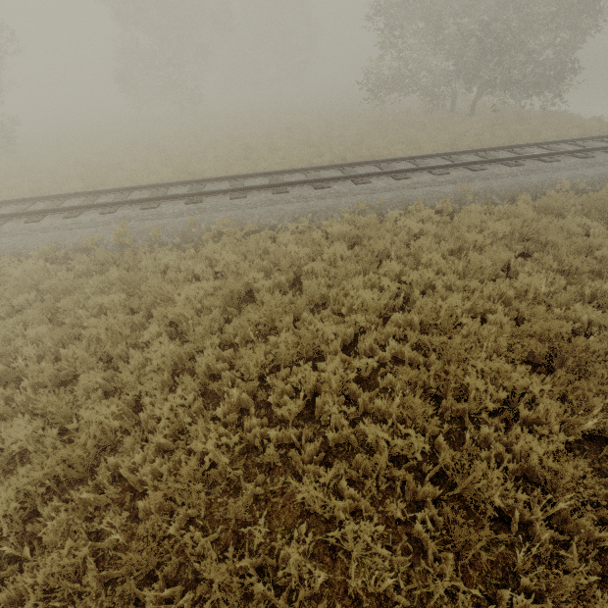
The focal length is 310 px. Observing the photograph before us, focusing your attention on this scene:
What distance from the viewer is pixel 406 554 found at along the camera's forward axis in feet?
10.4

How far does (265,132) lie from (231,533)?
23113 mm

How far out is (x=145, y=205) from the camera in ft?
32.3

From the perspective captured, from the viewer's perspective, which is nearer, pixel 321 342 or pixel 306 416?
pixel 306 416

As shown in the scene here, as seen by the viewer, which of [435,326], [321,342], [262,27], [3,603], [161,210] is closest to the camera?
[3,603]

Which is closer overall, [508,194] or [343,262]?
[343,262]

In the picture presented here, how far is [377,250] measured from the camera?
7.28 meters

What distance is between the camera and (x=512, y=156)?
37.0ft

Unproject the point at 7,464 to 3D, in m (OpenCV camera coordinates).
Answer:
(-3.95, 2.14, 4.14)

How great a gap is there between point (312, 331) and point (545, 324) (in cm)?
362

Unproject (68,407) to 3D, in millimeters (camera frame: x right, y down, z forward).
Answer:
(-3388, 1485, 4470)

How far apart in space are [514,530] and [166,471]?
3.80 m

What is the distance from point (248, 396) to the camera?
4.42 meters

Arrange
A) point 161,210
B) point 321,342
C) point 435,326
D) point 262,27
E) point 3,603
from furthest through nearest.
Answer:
point 262,27 → point 161,210 → point 435,326 → point 321,342 → point 3,603

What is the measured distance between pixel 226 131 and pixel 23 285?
18.5m

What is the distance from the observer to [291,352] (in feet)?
16.5

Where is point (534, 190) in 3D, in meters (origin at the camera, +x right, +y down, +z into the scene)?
(7.23, -3.55, 9.90)

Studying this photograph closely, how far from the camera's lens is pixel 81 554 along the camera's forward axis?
2.99 m

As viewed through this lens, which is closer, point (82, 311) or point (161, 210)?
point (82, 311)

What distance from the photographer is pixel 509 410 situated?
14.4ft

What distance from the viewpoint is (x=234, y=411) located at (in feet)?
14.9

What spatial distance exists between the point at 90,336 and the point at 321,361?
4.28 m
